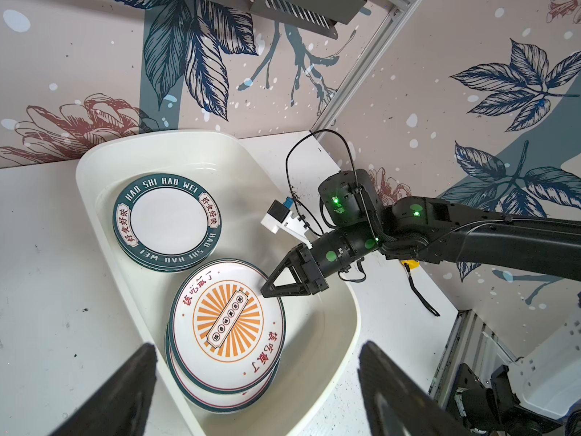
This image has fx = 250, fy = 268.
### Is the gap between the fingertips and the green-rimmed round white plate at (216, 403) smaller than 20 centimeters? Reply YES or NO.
NO.

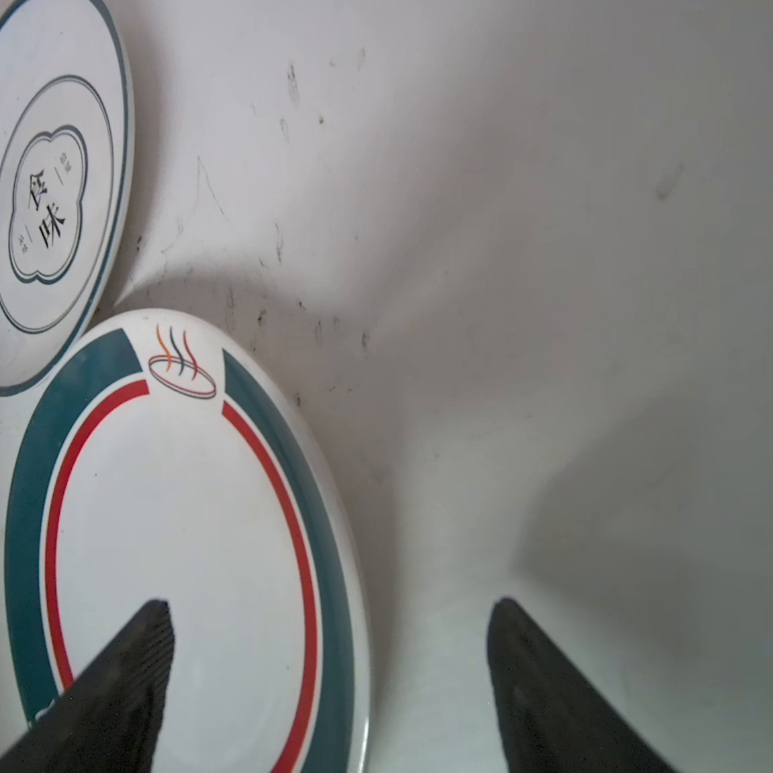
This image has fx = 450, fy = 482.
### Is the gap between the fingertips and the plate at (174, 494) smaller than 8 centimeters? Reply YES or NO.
NO.

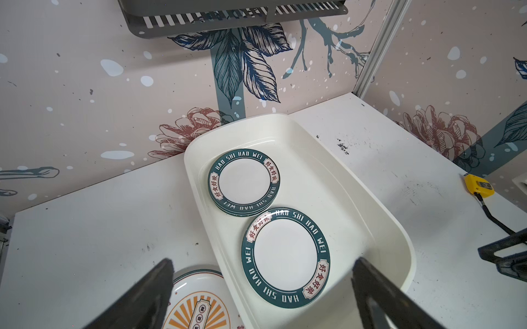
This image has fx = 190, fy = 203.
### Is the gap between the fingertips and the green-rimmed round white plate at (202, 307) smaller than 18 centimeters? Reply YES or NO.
NO.

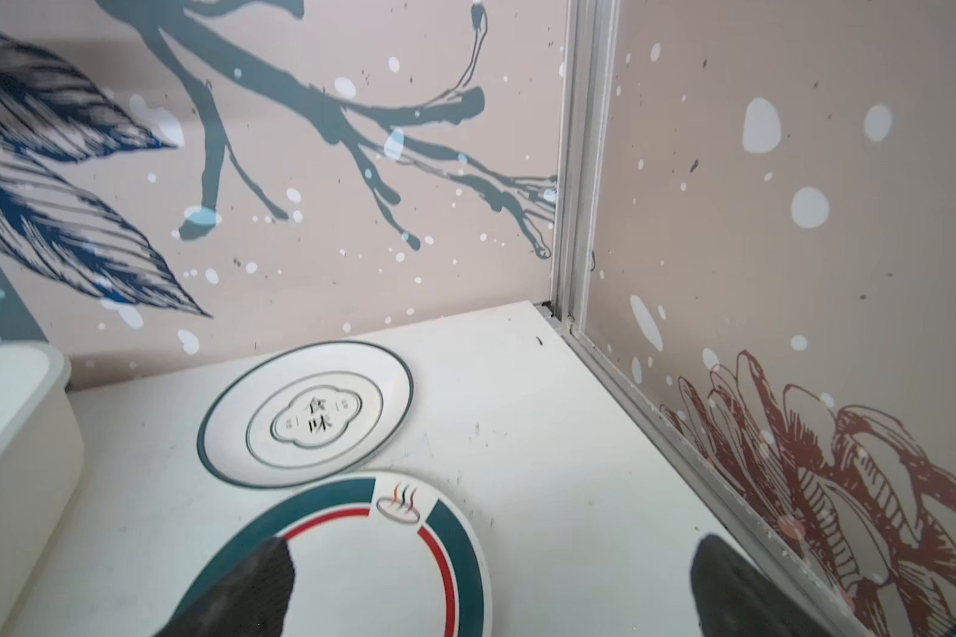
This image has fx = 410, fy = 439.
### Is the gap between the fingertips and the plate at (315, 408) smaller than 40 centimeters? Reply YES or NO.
YES.

